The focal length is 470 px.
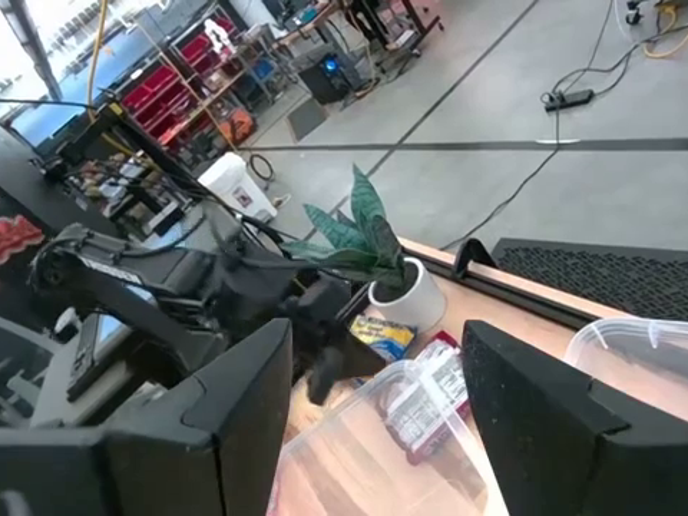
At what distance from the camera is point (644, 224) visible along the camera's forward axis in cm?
171.0

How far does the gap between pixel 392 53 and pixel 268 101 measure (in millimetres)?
1648

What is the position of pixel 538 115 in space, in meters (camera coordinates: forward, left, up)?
(2.715, -1.124, 0.826)

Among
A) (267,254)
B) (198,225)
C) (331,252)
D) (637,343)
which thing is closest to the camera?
(637,343)

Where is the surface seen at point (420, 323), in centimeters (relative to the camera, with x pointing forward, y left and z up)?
(69.8, -11.4, -9.8)

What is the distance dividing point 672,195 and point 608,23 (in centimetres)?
187.9

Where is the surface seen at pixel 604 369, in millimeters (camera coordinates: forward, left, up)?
(393, -219, -94)

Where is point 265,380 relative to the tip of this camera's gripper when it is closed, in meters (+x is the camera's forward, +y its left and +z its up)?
(-0.026, 0.023, -0.002)

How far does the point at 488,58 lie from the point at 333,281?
12.647 ft

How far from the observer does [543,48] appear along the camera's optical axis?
3.330m

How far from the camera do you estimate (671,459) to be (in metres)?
0.051

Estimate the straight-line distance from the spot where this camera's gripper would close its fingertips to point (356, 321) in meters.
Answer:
0.667

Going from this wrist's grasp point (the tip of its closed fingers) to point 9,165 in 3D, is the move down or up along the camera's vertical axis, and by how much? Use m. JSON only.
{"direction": "up", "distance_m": 0.218}

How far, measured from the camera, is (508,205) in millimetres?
2291

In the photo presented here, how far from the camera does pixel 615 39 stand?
9.196 feet

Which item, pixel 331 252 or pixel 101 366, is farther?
pixel 101 366

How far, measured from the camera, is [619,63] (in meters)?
2.580

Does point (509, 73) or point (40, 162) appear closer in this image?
point (40, 162)

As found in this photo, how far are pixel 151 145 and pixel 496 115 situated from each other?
2314 millimetres

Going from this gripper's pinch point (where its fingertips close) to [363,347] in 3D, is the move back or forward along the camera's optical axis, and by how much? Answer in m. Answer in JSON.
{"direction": "forward", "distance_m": 0.439}

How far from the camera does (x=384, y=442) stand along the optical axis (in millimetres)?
597

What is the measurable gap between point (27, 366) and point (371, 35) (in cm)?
463.3

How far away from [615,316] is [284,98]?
5.987 metres

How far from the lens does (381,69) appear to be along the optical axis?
536.5cm

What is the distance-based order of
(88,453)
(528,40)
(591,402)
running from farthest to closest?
(528,40), (591,402), (88,453)

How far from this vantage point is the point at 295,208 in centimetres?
395.6

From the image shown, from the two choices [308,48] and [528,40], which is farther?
[308,48]
